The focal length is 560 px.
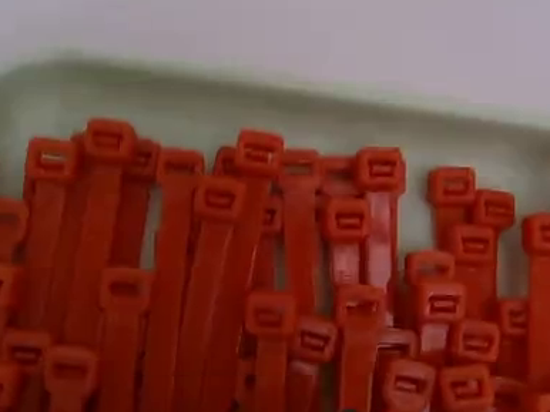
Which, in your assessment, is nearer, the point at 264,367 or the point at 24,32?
the point at 264,367

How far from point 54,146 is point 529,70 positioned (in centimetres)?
10.8

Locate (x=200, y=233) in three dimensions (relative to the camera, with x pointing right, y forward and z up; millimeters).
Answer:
(-14, 108, -5)

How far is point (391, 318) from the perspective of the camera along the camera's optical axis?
0.362 feet

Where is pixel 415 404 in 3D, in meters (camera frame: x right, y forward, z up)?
(0.026, 0.100, -0.036)

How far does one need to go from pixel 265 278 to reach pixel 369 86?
51mm

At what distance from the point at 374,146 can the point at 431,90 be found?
0.076ft

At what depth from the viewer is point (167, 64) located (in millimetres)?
116

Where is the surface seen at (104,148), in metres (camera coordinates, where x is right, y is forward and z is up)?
(-0.033, 0.110, 0.011)

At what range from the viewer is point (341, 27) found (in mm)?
132

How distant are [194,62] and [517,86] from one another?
0.08 meters

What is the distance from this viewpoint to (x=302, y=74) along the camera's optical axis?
5.00 inches

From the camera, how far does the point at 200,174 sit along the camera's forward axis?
112 millimetres

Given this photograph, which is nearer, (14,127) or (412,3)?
(14,127)

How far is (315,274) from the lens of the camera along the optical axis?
0.359 feet

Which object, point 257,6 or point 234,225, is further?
point 257,6

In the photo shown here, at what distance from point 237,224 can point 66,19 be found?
0.06 meters

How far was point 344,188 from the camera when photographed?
0.377ft

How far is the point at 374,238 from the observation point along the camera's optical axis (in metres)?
0.11

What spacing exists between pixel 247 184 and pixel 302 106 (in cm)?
2.2

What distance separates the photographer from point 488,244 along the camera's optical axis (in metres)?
0.11
